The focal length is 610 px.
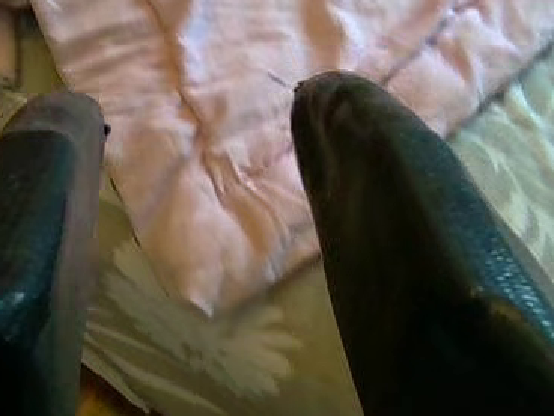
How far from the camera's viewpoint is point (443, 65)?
0.307m

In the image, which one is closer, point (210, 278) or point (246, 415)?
point (210, 278)

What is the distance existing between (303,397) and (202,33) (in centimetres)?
18.0

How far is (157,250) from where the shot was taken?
0.272 metres

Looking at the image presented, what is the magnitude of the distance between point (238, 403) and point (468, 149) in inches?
6.81

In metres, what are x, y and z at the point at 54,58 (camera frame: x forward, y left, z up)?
(0.285, 0.113, 0.076)

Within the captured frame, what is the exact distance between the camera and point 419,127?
0.258 feet

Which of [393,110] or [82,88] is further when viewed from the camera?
[82,88]

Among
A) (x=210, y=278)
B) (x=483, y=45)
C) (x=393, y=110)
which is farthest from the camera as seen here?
(x=483, y=45)

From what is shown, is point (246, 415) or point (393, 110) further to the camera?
point (246, 415)

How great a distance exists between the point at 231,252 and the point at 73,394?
18.9 cm

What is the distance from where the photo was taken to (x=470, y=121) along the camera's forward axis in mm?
310

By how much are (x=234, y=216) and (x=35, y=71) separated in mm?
139

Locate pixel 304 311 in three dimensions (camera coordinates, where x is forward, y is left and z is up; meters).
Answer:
(0.277, -0.011, -0.046)

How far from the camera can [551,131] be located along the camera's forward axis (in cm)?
31.2

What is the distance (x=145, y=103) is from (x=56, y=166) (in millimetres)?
222

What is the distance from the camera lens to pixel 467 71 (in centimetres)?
30.7

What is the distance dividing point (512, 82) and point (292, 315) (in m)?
0.167

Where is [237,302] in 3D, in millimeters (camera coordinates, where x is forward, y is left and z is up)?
(264, 18, -41)

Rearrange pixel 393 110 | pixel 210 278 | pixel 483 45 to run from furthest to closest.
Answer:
pixel 483 45 → pixel 210 278 → pixel 393 110

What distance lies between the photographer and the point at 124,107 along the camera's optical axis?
0.920 ft

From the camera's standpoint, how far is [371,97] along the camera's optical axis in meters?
0.085

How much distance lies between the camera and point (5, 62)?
30.0cm
